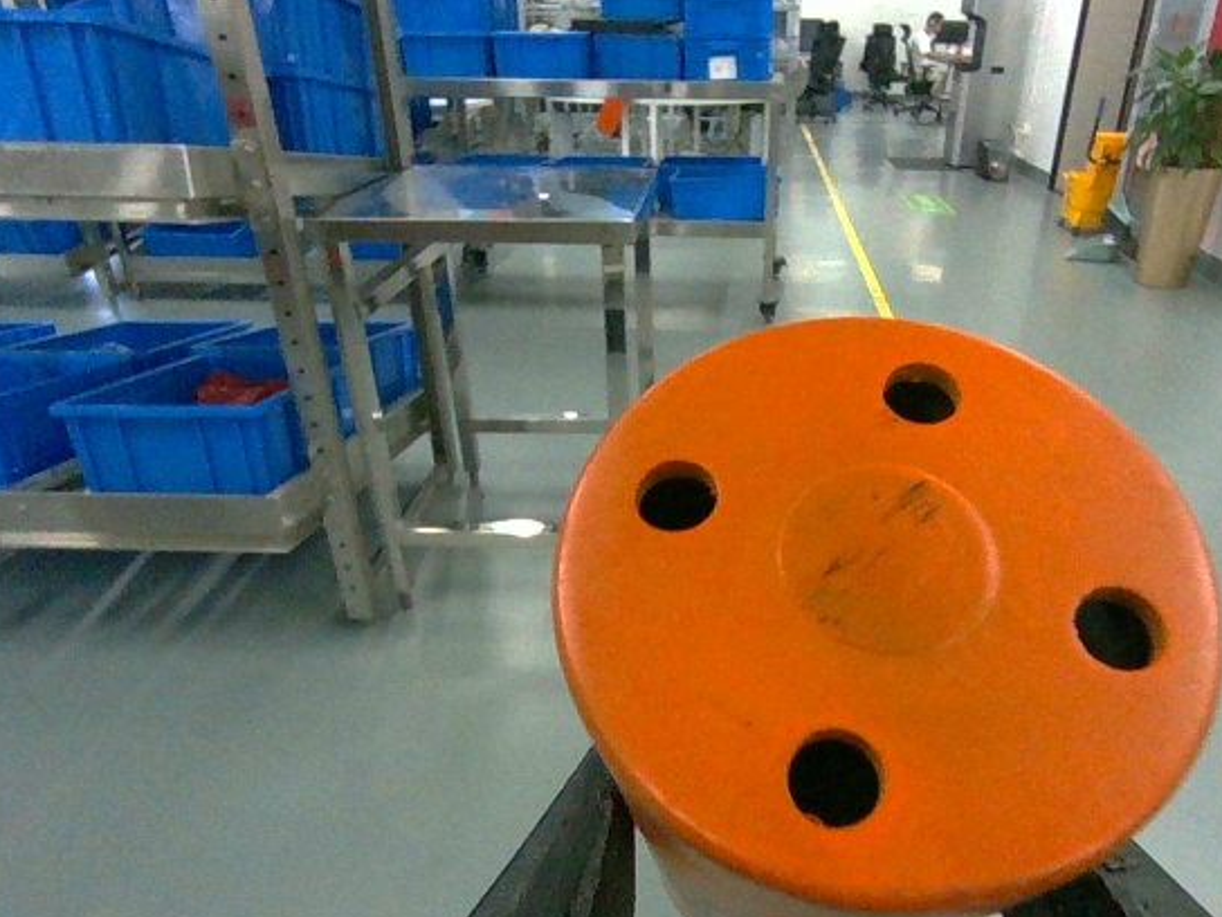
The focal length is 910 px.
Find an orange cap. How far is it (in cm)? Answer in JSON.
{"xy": [895, 601], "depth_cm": 6.2}
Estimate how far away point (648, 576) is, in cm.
6.5
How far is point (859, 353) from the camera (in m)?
0.071
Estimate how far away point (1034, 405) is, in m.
0.068
